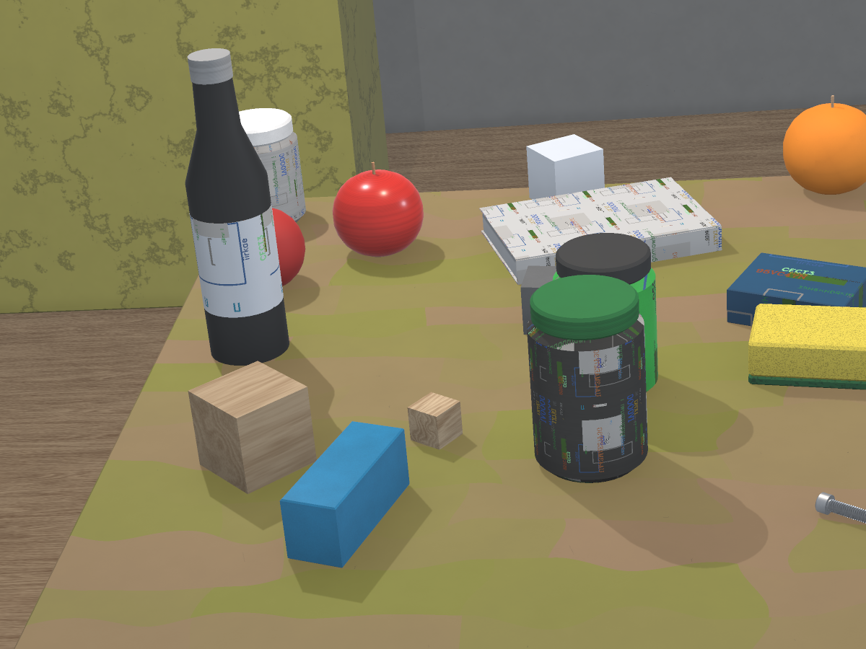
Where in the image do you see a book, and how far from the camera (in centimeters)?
[600,211], 142.6 centimeters

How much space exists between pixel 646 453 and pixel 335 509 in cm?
21.7

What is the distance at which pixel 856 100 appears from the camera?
4281 mm

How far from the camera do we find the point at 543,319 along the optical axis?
1.041m

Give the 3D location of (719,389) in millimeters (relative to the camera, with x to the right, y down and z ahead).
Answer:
(198, 45, 1177)

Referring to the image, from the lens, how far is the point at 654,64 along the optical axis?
426.4 cm

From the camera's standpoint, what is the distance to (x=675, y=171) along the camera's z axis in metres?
3.970

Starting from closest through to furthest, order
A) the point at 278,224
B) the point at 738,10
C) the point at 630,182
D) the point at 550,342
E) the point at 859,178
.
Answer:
1. the point at 550,342
2. the point at 278,224
3. the point at 859,178
4. the point at 630,182
5. the point at 738,10

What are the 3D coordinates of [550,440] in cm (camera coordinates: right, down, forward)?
(7.4, 7.3, 107.2)

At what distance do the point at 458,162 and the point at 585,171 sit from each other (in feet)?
8.771

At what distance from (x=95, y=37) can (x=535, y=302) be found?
2381mm

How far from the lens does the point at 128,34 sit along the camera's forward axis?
3.254m

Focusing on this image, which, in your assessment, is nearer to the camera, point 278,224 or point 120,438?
point 120,438

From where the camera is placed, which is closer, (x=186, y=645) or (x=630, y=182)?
(x=186, y=645)

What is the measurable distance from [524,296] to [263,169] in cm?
21.3

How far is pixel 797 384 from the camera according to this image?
46.07 inches

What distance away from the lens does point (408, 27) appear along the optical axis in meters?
4.252

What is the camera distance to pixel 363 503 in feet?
3.385
